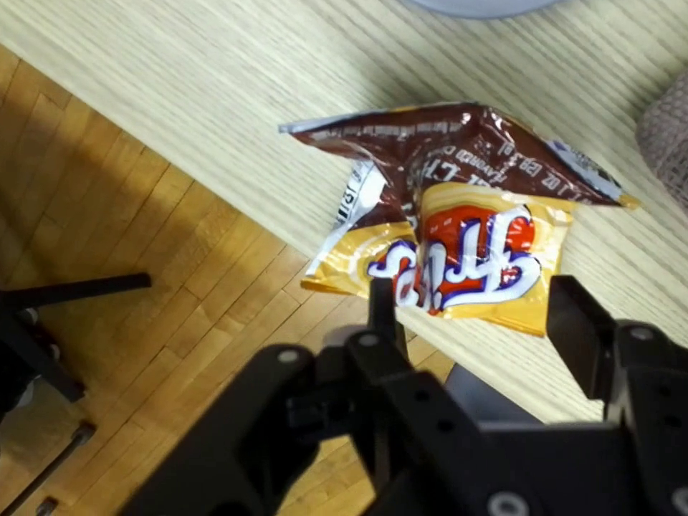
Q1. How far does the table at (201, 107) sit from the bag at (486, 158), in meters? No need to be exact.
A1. Looks like 0.14 m.

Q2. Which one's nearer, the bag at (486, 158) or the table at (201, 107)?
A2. The bag, I think.

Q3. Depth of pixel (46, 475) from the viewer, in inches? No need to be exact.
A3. Somewhere near 60 in.

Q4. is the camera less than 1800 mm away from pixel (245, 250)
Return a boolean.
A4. True

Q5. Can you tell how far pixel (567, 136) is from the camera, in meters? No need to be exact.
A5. Approximately 0.20 m.

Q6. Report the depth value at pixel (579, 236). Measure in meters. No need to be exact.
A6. 0.22 m, roughly.

